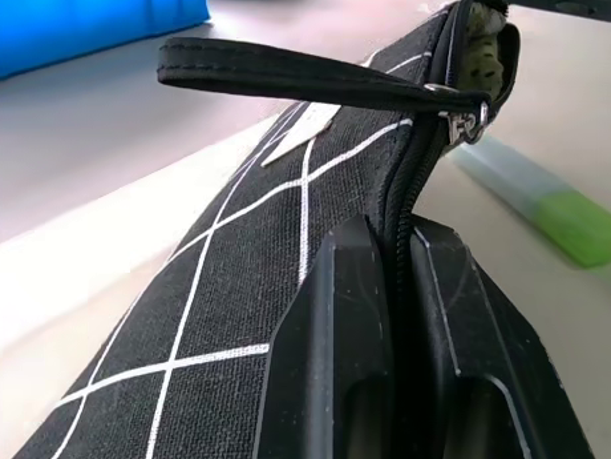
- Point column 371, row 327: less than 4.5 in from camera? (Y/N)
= Y
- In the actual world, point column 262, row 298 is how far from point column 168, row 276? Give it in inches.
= 2.0
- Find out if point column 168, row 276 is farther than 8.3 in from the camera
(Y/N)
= N
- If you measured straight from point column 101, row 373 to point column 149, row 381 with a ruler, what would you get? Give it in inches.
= 1.0
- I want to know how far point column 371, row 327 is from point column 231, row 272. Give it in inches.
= 2.8
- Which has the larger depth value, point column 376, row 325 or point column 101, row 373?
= point column 101, row 373
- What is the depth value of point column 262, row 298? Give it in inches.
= 4.5
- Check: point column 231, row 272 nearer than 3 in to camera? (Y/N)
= N
